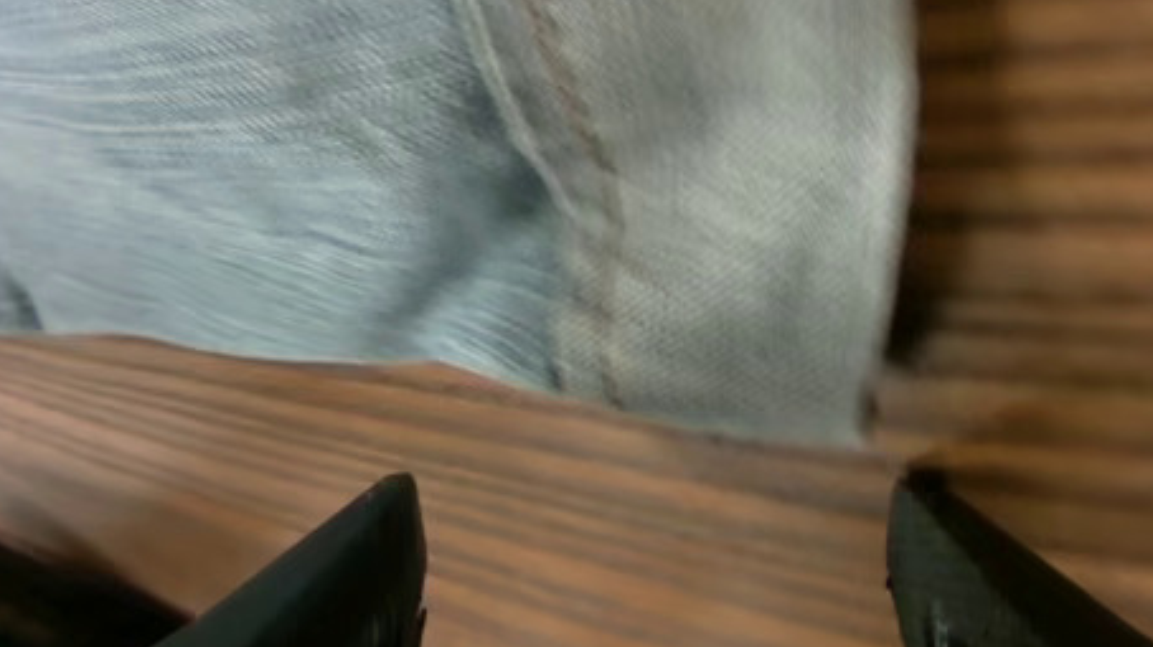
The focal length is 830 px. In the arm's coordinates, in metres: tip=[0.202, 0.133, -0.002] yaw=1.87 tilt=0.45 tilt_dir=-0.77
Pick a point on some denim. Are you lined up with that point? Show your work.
Denim: pixel (392, 52)
Going straight down, the gripper lands at: (714, 433)
Offset right in the picture ~ -0.038 m
Offset up in the picture ~ 0.045 m
Picture right, in the arm's axes = (cos(yaw), sin(yaw)) = (cos(1.87), sin(1.87)) = (-0.295, 0.956)
Picture up, in the arm's axes = (-sin(yaw), cos(yaw)) = (-0.956, -0.295)
Move = offset right * picture right + offset up * picture up = -0.038 * (-0.295, 0.956) + 0.045 * (-0.956, -0.295) = (-0.032, -0.050) m
New position = tip + move = (0.202, 0.133) + (-0.032, -0.050) = (0.170, 0.083) m
Length of the move = sqrt((-0.032)**2 + (-0.050)**2) = 0.059 m
Lined up (within 0.02 m)? 0.059 >= 0.02, so no
